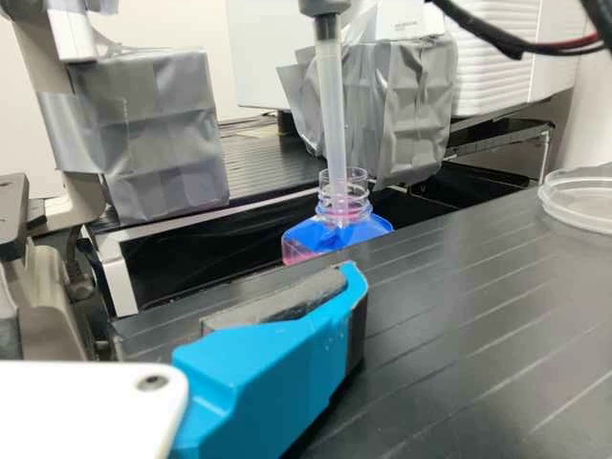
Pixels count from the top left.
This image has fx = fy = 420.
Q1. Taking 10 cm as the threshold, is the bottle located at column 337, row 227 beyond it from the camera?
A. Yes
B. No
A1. A.

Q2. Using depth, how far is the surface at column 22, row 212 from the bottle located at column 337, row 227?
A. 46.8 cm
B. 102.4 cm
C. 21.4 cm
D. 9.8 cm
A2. C.

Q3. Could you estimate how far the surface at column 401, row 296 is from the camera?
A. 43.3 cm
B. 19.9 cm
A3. B.

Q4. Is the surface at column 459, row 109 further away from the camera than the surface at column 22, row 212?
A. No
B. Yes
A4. B.

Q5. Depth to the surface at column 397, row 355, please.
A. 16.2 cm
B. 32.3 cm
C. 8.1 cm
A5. A.

